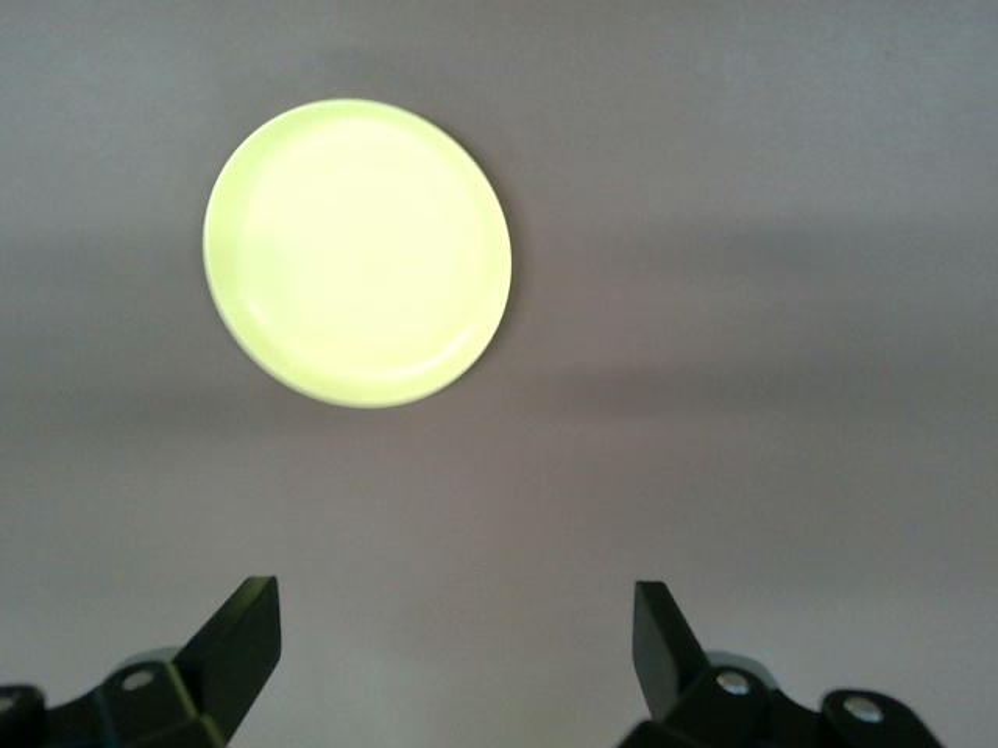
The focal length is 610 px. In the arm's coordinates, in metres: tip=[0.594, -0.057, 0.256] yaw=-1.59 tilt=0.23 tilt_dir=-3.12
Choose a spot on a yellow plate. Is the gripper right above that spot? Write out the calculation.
Yellow plate: at (356, 253)
Going straight down, the gripper lands at: (478, 345)
Gap right in the picture ≈ -0.075 m
Gap up in the picture ≈ 0.059 m
Picture right, in the arm's axes = (cos(yaw), sin(yaw)) = (cos(-1.59), sin(-1.59)) = (-0.019, -1.000)
Picture up, in the arm's axes = (-sin(yaw), cos(yaw)) = (1.000, -0.019)
Move = gap right * picture right + gap up * picture up = -0.075 * (-0.019, -1.000) + 0.059 * (1.000, -0.019) = (0.060, 0.074) m
Goal = tip + move = (0.594, -0.057) + (0.060, 0.074) = (0.654, 0.017) m
Distance to move = sqrt(0.060^2 + 0.074^2) = 0.095 m
Lined up (within 0.02 m)? 0.095 >= 0.02, so no
